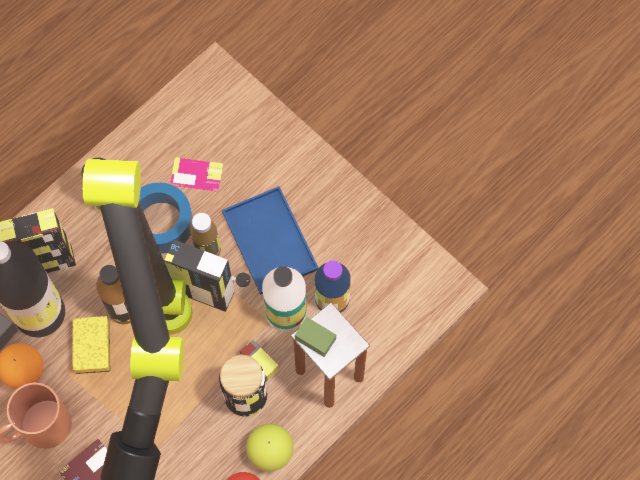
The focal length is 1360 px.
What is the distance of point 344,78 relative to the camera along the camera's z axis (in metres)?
3.431

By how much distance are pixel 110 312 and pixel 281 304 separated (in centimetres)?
29.9

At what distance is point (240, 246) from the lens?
2332mm

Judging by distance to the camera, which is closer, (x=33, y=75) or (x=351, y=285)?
(x=351, y=285)

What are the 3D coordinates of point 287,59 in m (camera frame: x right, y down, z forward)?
(-0.083, -0.460, 3.450)

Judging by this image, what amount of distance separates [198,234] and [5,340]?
1.229ft

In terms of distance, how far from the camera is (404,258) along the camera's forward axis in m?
2.336

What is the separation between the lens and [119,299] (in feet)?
7.137

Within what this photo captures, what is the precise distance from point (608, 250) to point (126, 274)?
1.834 meters

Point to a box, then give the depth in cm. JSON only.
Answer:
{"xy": [41, 238], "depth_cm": 218.2}

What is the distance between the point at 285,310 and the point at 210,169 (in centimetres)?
35.0

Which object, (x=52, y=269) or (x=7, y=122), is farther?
(x=7, y=122)

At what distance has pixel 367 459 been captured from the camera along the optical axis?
3.095 metres

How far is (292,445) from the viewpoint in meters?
2.177

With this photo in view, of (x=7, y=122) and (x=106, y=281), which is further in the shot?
(x=7, y=122)

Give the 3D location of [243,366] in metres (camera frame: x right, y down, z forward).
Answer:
(-0.120, 0.198, 2.125)

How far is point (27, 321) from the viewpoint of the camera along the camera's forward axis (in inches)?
86.63

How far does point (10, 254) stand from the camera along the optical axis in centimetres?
202.4

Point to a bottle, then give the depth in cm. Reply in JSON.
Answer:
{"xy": [205, 234], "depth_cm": 222.9}
